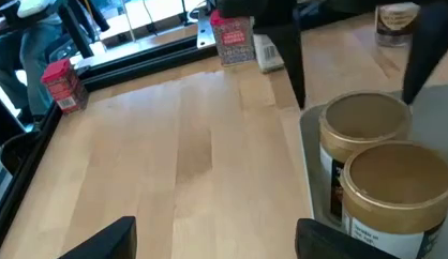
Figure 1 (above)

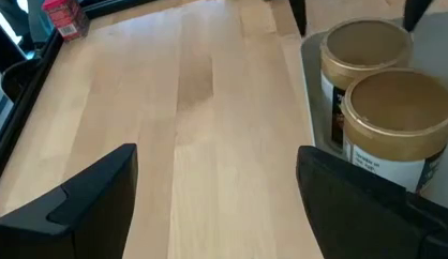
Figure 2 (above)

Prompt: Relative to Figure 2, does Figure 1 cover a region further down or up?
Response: up

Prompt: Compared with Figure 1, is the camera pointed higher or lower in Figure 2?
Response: lower

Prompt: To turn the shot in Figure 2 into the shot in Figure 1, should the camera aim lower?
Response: no

